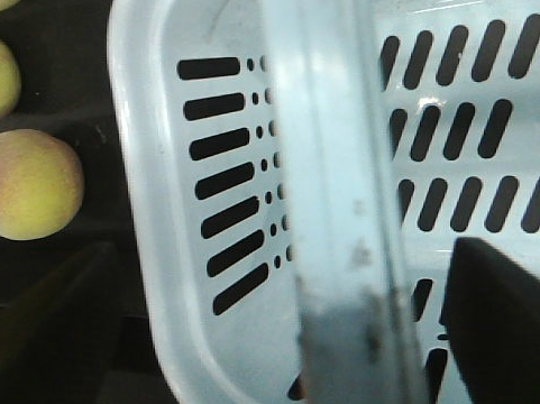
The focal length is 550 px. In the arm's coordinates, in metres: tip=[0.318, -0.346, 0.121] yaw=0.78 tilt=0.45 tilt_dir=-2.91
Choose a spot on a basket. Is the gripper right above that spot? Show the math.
Basket: pixel (512, 0)
Where the gripper would land: (422, 145)
Offset right in the picture ≈ 0.040 m
Offset up in the picture ≈ 0.076 m
Picture right, in the arm's axes = (cos(yaw), sin(yaw)) = (cos(0.78), sin(0.78)) = (0.711, 0.703)
Picture up, in the arm's axes = (-sin(yaw), cos(yaw)) = (-0.703, 0.711)
Move = offset right × picture right + offset up × picture up = 0.040 × (0.711, 0.703) + 0.076 × (-0.703, 0.711) = (-0.025, 0.082) m
New position = tip + move = (0.318, -0.346) + (-0.025, 0.082) = (0.293, -0.264) m
Distance to move = √((-0.025)² + 0.082²) = 0.086 m
Lined up (within 0.02 m)? 0.086 ≥ 0.02, so no
